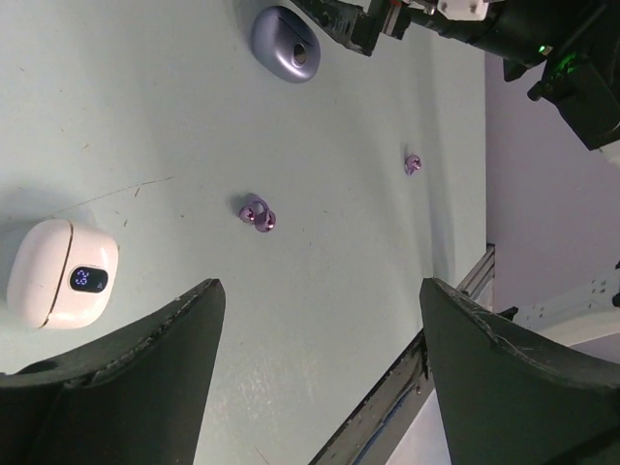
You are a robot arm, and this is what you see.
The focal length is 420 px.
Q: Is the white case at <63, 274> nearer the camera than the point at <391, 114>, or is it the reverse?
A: the white case at <63, 274>
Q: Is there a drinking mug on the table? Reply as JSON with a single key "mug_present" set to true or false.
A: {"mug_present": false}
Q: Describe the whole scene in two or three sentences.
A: A pale tabletop holds two small rounded cases, one white with a lit display and one purple-grey, along with a few small shiny purple pieces that look like earbuds. Two dark gripper fingers reach in from the bottom of the view. Part of another black robot arm is visible at the top right, beyond which the table edge drops away to a lilac-grey area.
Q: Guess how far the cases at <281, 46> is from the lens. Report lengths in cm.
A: 30.7 centimetres
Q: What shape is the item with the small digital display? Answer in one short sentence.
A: It is a rounded block with soft corners.
